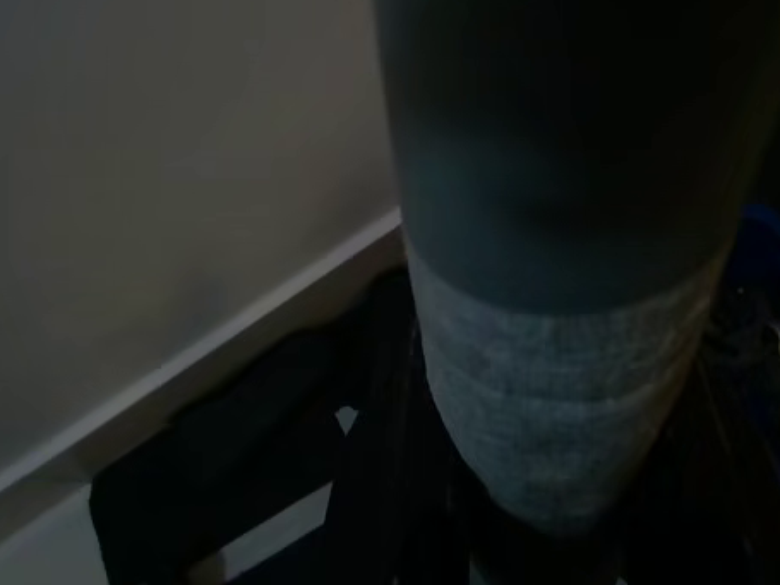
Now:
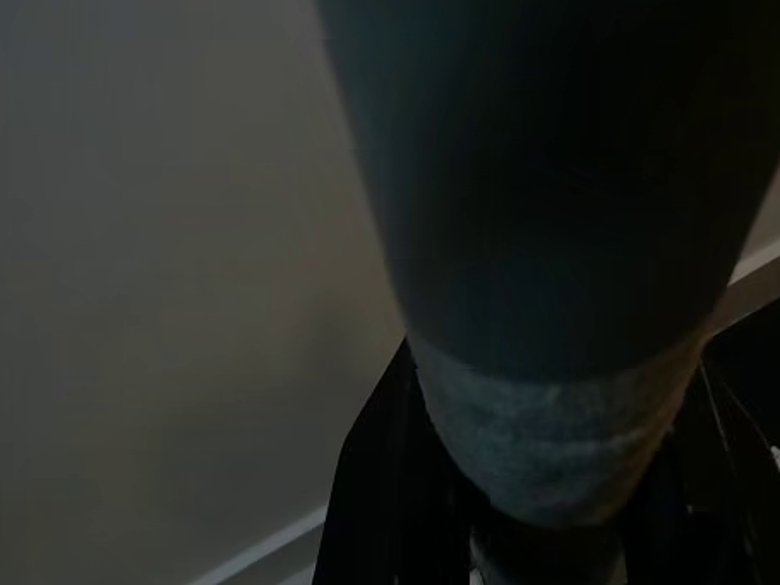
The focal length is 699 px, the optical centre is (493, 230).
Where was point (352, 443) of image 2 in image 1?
on the gripper
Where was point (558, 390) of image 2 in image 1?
on the gripper
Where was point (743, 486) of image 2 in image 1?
on the gripper
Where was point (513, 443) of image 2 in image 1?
on the gripper
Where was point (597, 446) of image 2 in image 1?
on the gripper
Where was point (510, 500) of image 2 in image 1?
on the gripper
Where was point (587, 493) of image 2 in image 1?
on the gripper
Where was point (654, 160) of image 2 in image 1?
on the gripper
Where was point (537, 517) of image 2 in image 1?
on the gripper
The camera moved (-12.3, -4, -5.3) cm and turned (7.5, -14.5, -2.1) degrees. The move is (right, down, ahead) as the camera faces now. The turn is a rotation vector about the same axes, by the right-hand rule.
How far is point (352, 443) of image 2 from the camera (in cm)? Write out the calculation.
In image 1: it moves with the camera, so can't triangulate
Estimated depth ≈ 7.3 cm
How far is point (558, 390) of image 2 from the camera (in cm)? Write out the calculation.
In image 1: it moves with the camera, so can't triangulate
Estimated depth ≈ 5.2 cm
